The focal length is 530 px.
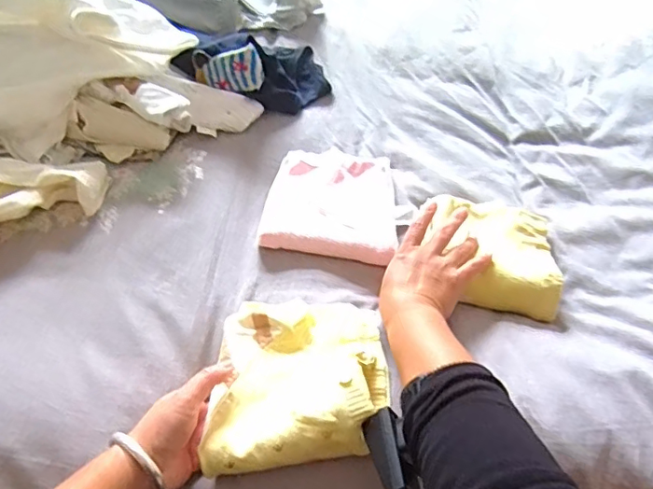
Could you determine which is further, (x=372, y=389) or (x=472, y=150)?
(x=472, y=150)

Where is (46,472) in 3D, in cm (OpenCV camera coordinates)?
(-22.8, 18.5, 43.3)

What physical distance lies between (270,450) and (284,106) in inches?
18.43

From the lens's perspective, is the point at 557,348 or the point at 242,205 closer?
the point at 557,348

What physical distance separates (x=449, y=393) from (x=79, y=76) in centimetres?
55.5

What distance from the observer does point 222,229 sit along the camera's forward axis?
1.979ft

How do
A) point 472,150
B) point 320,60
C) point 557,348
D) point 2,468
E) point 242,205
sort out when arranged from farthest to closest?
point 320,60 → point 472,150 → point 242,205 → point 557,348 → point 2,468

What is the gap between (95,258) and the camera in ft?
1.828

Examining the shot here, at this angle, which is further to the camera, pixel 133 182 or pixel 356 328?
pixel 133 182

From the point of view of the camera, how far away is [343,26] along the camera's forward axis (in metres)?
0.855

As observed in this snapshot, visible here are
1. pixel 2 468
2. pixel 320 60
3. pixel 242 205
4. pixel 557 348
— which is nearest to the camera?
pixel 2 468

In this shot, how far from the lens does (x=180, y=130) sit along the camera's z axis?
0.677 meters

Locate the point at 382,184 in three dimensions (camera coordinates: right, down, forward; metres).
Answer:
(0.066, -0.072, 0.638)

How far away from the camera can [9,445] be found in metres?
0.431

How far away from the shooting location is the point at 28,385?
1.510ft

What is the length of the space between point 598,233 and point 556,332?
17.1 centimetres

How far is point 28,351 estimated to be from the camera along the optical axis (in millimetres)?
477

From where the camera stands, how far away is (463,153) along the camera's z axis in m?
0.702

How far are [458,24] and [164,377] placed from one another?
726 millimetres

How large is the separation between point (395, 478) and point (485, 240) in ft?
0.969

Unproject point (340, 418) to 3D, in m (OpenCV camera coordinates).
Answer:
(0.011, 0.140, 0.430)

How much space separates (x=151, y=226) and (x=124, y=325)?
4.87 inches

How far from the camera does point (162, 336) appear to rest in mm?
517
